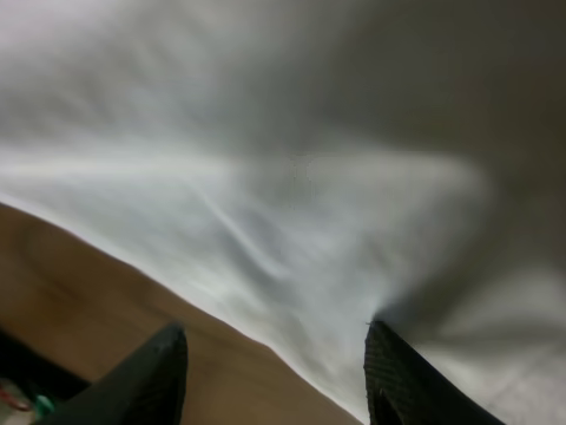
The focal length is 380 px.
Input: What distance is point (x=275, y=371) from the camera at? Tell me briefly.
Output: From the lens, point (x=275, y=371) is about 6.0 inches away.
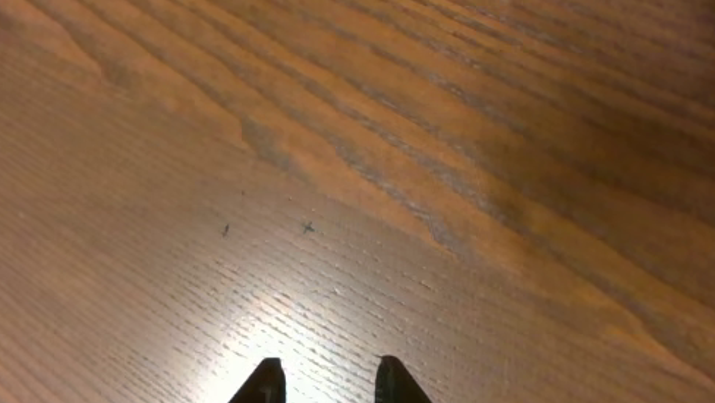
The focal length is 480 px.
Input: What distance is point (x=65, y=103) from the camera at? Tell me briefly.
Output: From the lens, point (x=65, y=103) is about 9.2 inches away.
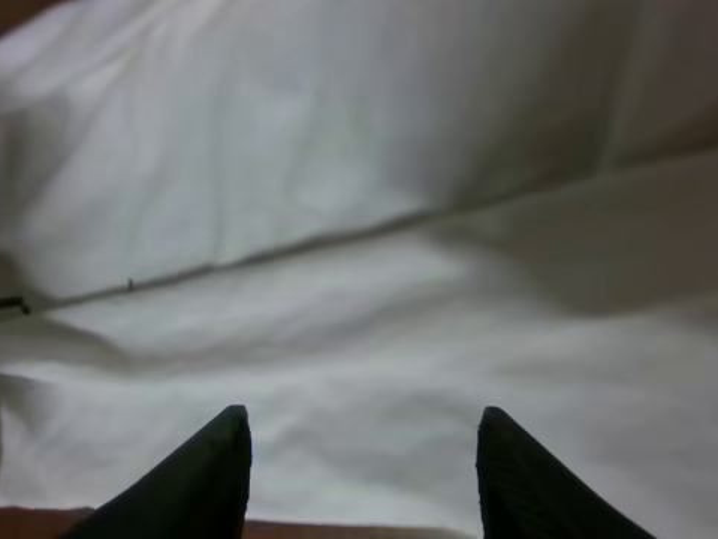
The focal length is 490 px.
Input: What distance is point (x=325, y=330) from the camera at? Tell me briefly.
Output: From the lens, point (x=325, y=330) is about 7.2 inches away.
